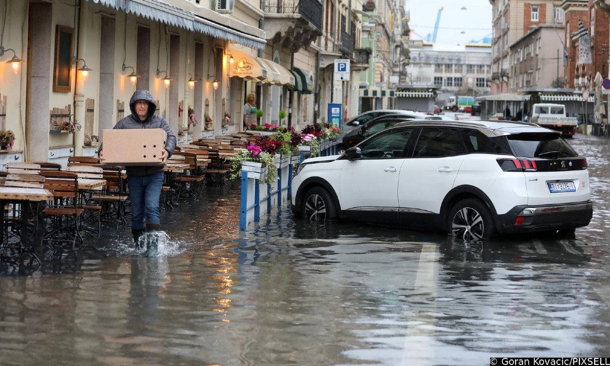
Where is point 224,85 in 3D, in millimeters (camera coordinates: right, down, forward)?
(-2366, -2892, 27812)

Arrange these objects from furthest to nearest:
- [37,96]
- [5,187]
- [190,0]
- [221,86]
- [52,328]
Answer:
[221,86]
[190,0]
[37,96]
[5,187]
[52,328]

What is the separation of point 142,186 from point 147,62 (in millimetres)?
10863

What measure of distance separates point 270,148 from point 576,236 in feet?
14.5

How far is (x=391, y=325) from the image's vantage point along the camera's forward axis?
22.4 ft

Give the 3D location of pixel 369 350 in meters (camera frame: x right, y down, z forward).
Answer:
(0.42, 1.08, 6.05)

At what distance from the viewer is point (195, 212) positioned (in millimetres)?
14289

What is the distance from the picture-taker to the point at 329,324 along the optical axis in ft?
22.3

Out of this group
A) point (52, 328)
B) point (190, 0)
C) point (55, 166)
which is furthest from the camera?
point (190, 0)

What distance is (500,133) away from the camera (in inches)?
450

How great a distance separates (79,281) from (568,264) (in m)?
5.12

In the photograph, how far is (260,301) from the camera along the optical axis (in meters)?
7.56

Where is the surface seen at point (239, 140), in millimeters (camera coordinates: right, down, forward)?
(-1568, -1023, 22422)

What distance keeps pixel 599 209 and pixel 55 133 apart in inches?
358

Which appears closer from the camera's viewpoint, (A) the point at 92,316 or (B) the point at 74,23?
(A) the point at 92,316

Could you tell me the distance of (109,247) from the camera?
1036 centimetres

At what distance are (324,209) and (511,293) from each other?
17.8 feet

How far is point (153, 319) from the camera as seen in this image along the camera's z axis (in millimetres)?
6805

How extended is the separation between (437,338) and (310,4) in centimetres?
3027

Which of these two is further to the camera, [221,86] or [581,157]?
[221,86]

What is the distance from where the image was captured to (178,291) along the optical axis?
26.1ft

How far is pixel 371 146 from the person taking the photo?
12.8 m
